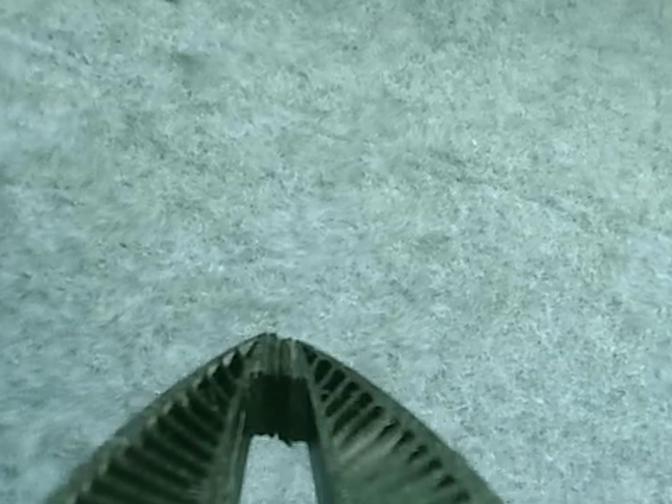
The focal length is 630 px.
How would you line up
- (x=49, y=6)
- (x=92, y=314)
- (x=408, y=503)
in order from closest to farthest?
(x=408, y=503) → (x=92, y=314) → (x=49, y=6)

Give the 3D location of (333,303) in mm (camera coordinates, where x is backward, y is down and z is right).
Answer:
(-181, 15, -1)

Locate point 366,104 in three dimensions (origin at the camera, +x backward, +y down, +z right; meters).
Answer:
(-0.205, -0.048, 0.010)

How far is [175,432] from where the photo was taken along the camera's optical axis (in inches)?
3.78

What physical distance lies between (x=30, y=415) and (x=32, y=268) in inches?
1.42

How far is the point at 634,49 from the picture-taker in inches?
9.87

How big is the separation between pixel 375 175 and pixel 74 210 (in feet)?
0.29

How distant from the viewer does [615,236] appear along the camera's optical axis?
0.723 ft

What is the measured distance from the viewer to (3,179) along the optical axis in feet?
0.54

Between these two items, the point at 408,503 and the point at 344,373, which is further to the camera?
the point at 344,373

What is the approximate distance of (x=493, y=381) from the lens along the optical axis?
0.623ft

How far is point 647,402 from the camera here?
0.20 m

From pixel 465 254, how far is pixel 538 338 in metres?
0.03

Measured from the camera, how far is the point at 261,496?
161 millimetres

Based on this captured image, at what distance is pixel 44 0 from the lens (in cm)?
18.2

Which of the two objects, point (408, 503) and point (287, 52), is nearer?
point (408, 503)

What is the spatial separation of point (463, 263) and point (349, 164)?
1.86 inches

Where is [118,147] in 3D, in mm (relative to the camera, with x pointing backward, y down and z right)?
(-175, -29, -61)

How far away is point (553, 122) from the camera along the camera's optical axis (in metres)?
0.23

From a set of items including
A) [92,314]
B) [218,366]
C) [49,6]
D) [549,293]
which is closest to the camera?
[218,366]

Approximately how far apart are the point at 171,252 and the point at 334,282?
4.7 centimetres

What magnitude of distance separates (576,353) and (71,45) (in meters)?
0.18

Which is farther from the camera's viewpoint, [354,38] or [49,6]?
[354,38]
